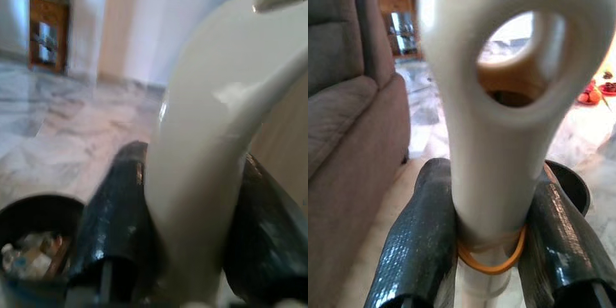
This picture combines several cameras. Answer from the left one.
- Quick one: depth of point (303, 181)?
- 968mm
- Measure the straight-line distance from point (71, 200) to point (284, 123).
- 731mm
- Camera distance of point (284, 123)?
- 885mm
- Which is farther out, point (223, 228) or point (58, 239)?
- point (58, 239)
- Which is nearer to the camera, would you say: point (280, 91) or point (71, 200)?
- point (280, 91)
- Range to point (65, 257)?
- 734mm
